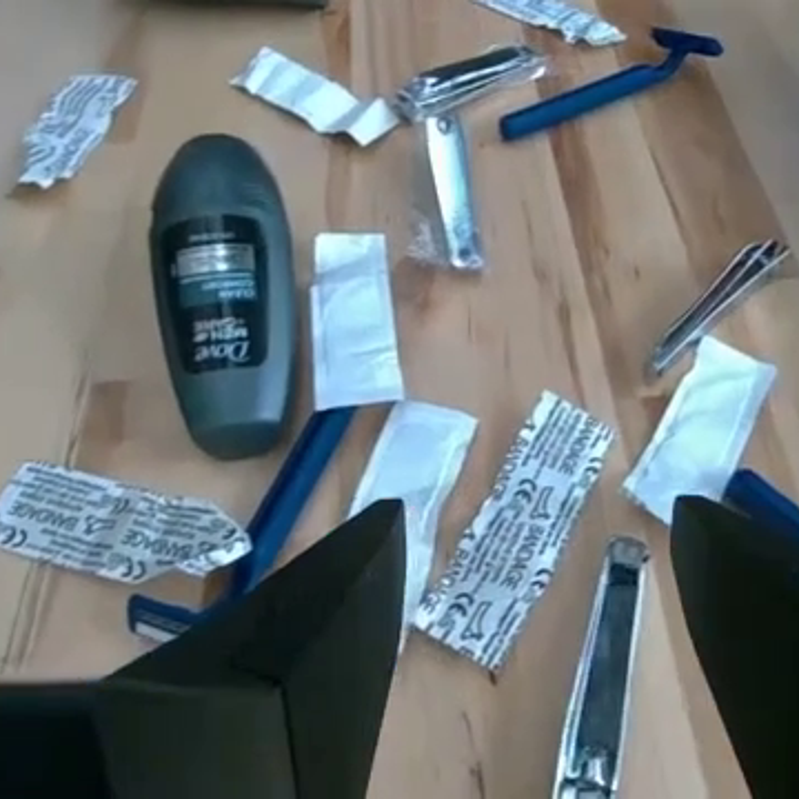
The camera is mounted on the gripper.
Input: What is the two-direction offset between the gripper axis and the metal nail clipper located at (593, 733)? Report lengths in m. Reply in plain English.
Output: Aiming the tool tip at the metal nail clipper located at (593, 733) without moving forward requires 0.018 m right and 0.091 m down.
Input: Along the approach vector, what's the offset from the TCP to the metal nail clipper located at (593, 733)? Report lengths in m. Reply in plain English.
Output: The gripper's remaining advance to be level with the metal nail clipper located at (593, 733) is 0.048 m.
